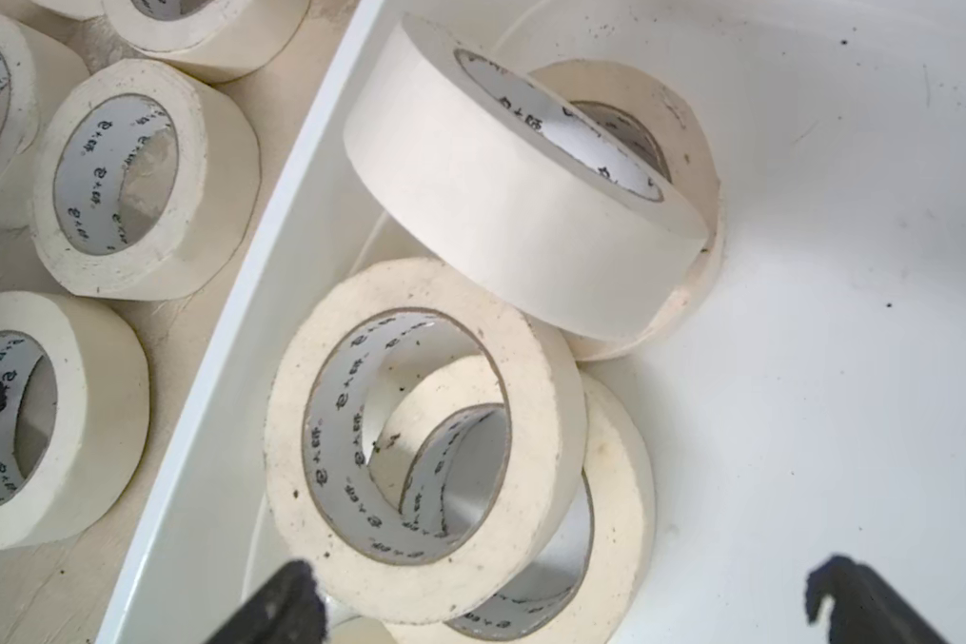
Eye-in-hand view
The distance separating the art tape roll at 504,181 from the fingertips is 94 millimetres.
